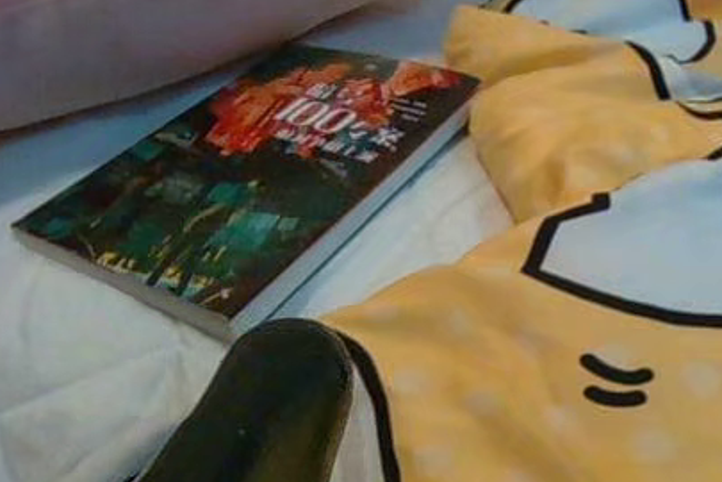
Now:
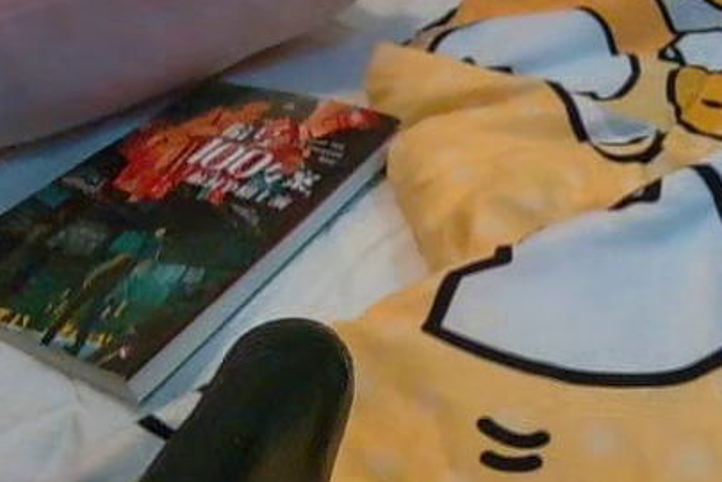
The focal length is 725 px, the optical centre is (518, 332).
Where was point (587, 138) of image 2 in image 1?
[670, 96]
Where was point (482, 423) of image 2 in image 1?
[585, 360]
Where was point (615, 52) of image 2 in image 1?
[689, 18]
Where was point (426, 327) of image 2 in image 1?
[526, 270]
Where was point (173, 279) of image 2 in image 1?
[268, 227]
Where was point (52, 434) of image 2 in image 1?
[159, 370]
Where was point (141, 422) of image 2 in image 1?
hidden
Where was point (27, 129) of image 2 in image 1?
[124, 85]
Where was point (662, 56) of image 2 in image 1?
out of view
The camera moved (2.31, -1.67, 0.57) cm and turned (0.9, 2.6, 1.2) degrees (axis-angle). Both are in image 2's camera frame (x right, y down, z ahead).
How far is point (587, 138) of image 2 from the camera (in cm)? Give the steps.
Same point in image 1: (670, 96)
Lens distortion: small
With the camera's turn undone = (670, 96) rotated by (-0.9, -2.6, -1.2) degrees = (631, 108)
Disparity in x = 631 - 587 = 44 px
Pixels from centre = 631 - 518 = 113 px
Depth = (focal length · move right - pixels from centre · move ahead) / disparity = (725 · 2.31 - 113 · 0.57) / 44 = (1674.75 - 64.41) / 44 = 1610.34 / 44 = 36.6 cm
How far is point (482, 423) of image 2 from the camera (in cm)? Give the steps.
Same point in image 1: (585, 360)
Lens distortion: small
With the camera's turn undone = (585, 360) rotated by (-0.9, -2.6, -1.2) degrees = (553, 370)
Disparity in x = 553 - 482 = 71 px
Pixels from centre = 553 - 518 = 35 px
Depth = (focal length · move right - pixels from centre · move ahead) / disparity = (725 · 2.31 - 35 · 0.57) / 71 = (1674.75 - 19.95) / 71 = 1654.8 / 71 = 23.3 cm
